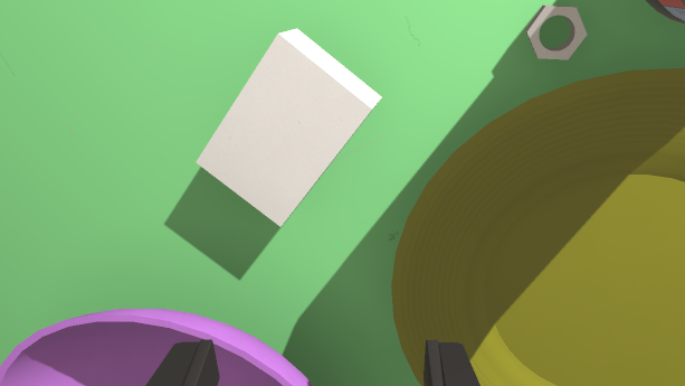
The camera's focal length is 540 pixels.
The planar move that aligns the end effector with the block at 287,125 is 0.8in to the left and 0.4in up.
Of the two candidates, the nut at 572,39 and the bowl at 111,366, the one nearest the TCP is the nut.
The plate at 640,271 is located 5.7in from the end effector's fingertips.
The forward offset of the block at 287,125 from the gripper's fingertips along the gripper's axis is 3.9in.
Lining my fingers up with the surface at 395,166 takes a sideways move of 0.7in to the right.
